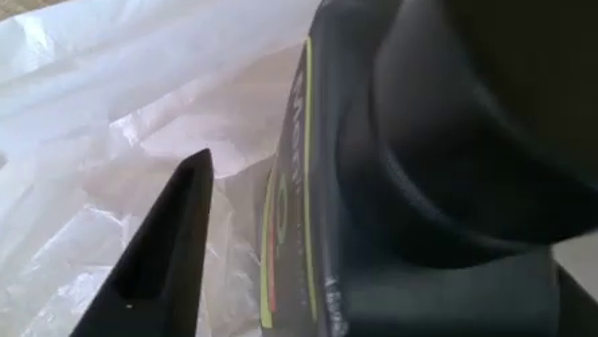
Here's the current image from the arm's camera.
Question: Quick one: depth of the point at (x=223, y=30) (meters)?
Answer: approximately 0.142 m

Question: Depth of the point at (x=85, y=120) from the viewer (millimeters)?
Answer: approximately 129 mm

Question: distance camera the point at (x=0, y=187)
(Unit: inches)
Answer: approximately 4.7 in

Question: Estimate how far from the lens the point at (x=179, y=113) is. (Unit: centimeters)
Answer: approximately 13.4 cm

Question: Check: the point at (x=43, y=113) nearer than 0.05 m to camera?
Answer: no

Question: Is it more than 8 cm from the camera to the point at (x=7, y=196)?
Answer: yes

